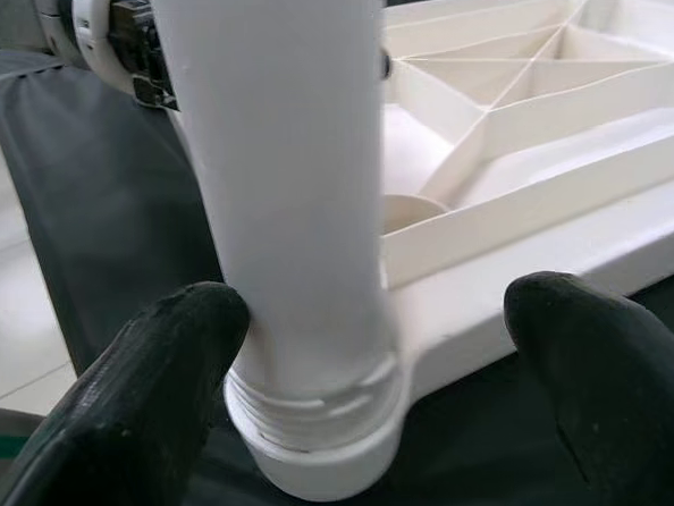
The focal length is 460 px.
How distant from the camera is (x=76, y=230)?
29.8 cm

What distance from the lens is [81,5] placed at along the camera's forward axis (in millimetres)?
190

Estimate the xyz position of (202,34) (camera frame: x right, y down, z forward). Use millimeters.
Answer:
(-21, -34, 71)

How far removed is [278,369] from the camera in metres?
0.113

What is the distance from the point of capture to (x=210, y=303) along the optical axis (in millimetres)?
83

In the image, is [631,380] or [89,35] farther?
[89,35]

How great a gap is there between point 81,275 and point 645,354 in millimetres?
277

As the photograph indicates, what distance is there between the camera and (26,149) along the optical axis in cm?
39.0

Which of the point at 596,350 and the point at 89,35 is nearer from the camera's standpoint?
the point at 596,350

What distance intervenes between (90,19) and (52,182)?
196mm

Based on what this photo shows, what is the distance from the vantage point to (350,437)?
0.126 m

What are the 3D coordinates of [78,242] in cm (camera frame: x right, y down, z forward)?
(-16.2, -0.7, 28.8)

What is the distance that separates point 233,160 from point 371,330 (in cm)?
5.7

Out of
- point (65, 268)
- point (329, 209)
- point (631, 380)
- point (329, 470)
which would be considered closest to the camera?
point (631, 380)

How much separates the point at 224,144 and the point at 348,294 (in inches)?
1.68

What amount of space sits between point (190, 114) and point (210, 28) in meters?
0.016

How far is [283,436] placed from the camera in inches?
4.93

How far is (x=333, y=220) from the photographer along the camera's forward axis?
9.0cm

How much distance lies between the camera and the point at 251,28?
0.069m

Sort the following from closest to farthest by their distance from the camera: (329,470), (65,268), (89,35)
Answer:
(329,470), (89,35), (65,268)

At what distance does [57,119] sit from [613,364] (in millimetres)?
504

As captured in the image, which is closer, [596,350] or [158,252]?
[596,350]

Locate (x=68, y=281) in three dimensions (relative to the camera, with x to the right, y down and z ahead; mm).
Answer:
(-153, 16, 261)
